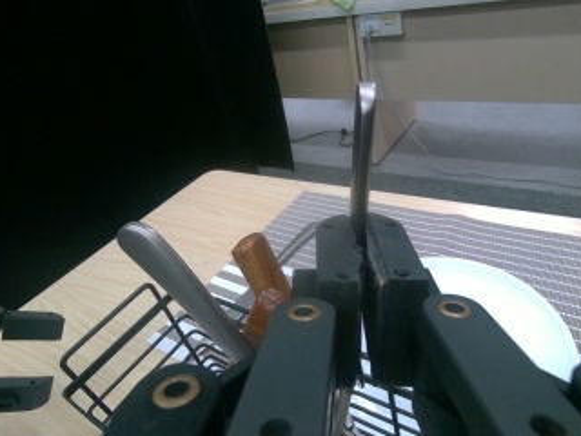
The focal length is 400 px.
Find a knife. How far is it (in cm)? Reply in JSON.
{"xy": [144, 246], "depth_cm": 14.4}
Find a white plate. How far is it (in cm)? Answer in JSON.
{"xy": [518, 307], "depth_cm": 34.6}
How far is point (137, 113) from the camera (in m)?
1.414
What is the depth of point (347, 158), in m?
2.017
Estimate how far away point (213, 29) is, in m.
1.443
